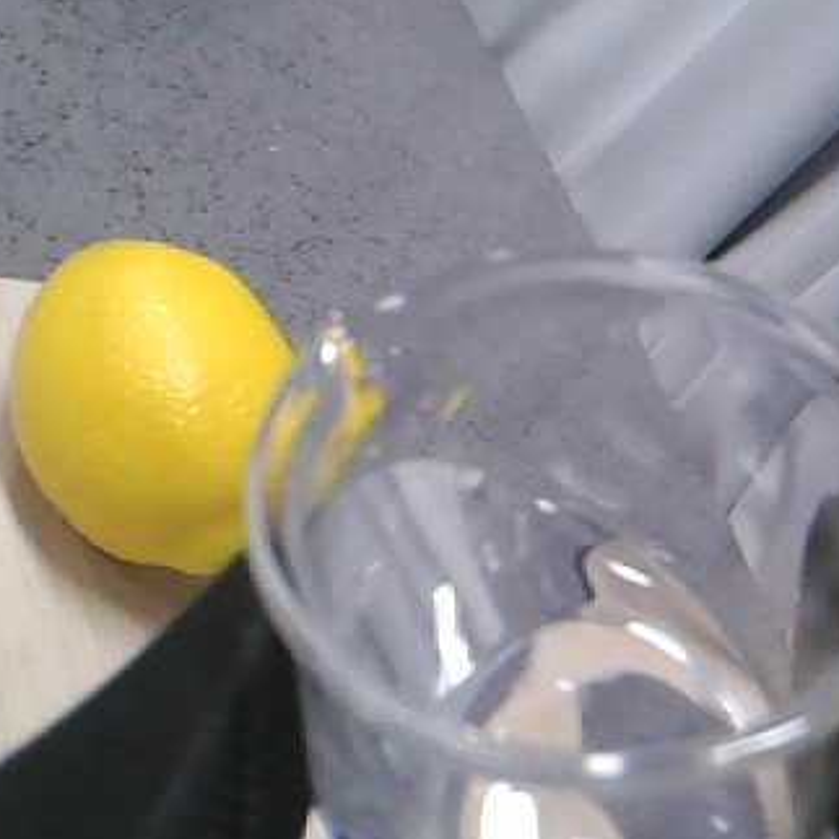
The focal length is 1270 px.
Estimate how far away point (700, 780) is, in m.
0.07
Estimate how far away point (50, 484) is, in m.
0.30
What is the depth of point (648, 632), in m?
0.12
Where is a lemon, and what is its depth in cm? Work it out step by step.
Position in the image: (151, 359)
Opposite edges: (102, 545), (180, 249)
Size in the image = √((180 − 102)² + (545 − 249)²) = 306 px
Real size ≈ 7.3 cm
Distance from the camera = focal length × real size / size in the image = 1270 × 7.3 / 306 = 30.3 cm
